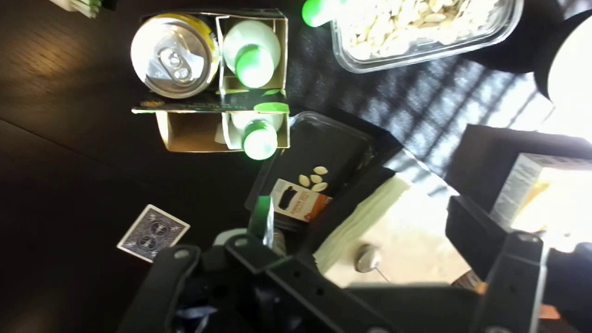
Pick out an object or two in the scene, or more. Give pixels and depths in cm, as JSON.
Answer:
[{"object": "metal can", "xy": [173, 55], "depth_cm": 23.0}, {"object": "carton", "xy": [208, 105], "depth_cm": 24.8}]

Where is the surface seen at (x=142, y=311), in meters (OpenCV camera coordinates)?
(-0.039, 0.036, 0.084)

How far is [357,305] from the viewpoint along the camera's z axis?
77 mm

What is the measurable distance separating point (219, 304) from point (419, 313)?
6.6 cm

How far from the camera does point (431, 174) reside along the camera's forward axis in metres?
0.450

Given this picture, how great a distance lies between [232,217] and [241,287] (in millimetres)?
386

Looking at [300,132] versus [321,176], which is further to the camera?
[321,176]

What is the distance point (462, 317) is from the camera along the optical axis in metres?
0.084

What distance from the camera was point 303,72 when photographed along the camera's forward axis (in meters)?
0.404

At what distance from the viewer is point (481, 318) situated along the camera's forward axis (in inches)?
2.89

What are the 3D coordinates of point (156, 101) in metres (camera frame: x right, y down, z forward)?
(-0.105, -0.050, 0.251)

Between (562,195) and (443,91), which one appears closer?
(443,91)

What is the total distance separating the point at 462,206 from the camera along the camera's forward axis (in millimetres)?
147

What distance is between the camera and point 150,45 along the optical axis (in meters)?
0.225

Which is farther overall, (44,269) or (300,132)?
(44,269)

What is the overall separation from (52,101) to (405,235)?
1.488 ft

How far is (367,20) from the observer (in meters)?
0.341

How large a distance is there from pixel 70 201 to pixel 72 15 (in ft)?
0.773
